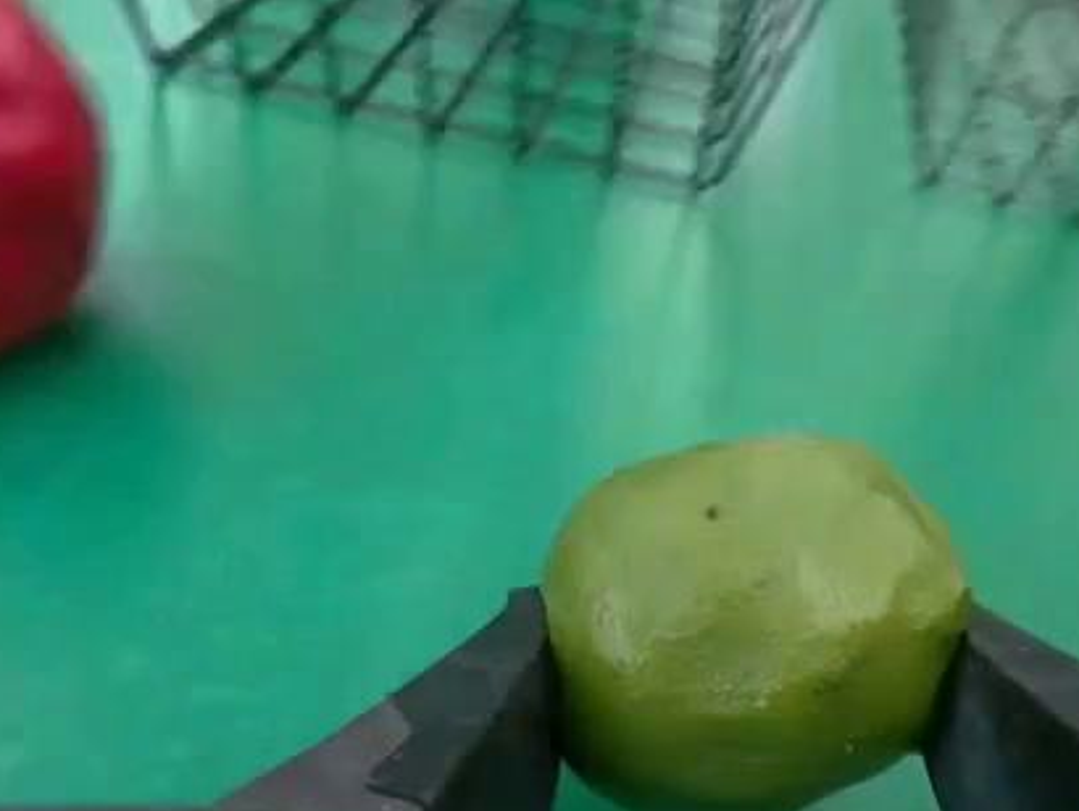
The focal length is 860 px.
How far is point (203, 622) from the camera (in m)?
0.132
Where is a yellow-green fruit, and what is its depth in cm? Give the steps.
Location: (756, 599)
Edge pixels: (557, 656), (966, 600)
Span in the image = √((966 - 557)² + (656 - 600)²) = 413 px
True span ≈ 4.3 cm
Depth = focal length × true span / span in the image = 860 × 4.3 / 413 = 9.0 cm
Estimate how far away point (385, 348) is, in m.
0.180
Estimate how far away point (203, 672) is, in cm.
12.7
